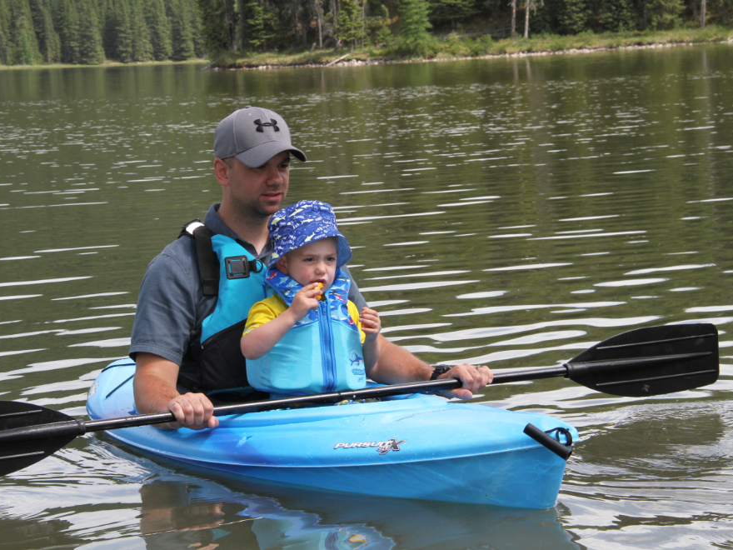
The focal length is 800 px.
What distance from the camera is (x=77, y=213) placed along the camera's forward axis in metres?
11.0

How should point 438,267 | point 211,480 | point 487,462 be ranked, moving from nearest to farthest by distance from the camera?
point 487,462 < point 211,480 < point 438,267

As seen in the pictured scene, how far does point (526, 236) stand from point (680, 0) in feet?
175

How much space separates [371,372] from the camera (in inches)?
159

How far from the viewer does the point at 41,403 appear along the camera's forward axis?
497 centimetres

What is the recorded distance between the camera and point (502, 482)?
3300mm

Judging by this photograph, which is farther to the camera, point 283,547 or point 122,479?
point 122,479

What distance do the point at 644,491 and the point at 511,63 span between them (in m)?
42.9

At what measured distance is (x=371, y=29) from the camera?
204ft

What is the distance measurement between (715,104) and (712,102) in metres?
0.60

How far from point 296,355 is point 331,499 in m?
0.67

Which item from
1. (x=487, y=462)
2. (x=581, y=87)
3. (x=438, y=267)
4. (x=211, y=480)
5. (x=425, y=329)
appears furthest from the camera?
(x=581, y=87)

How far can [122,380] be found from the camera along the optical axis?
4.55m

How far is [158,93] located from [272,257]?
36588mm

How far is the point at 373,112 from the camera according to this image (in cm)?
2351

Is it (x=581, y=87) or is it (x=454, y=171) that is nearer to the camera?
(x=454, y=171)

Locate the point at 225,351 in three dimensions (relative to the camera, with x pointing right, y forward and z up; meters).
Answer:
(-0.66, 3.74, -0.36)

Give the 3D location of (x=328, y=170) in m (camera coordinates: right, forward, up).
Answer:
(-0.66, 14.06, 1.83)

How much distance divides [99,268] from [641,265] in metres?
5.18

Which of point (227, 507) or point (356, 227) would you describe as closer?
point (227, 507)

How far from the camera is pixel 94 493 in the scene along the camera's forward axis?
392 centimetres

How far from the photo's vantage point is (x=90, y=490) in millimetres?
3961

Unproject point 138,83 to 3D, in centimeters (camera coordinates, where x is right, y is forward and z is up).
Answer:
(-1396, 4903, 1171)
